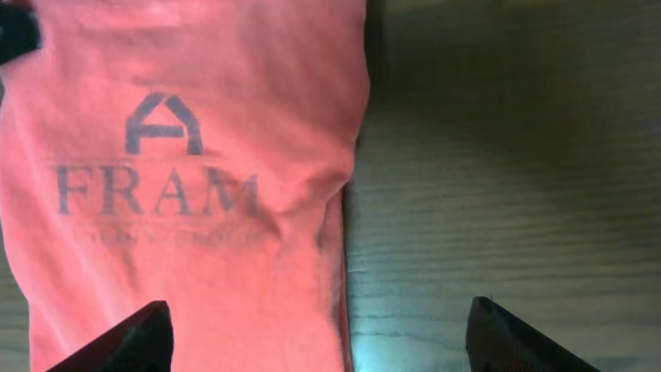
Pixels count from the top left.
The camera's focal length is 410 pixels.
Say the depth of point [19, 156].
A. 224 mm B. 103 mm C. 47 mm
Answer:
A
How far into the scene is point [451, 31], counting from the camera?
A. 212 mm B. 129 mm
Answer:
A
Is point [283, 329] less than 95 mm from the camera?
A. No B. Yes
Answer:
A
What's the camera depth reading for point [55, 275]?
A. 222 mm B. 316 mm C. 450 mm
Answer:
A
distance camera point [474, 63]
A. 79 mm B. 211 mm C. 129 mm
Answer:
B
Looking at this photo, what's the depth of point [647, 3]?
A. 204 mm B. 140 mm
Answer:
A
